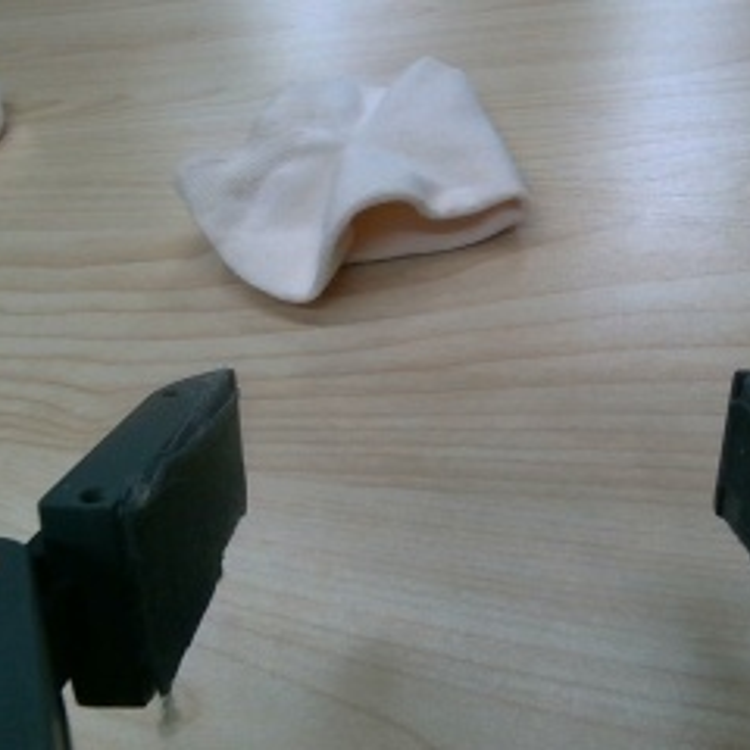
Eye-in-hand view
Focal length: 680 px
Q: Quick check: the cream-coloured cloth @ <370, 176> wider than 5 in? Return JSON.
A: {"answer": false}
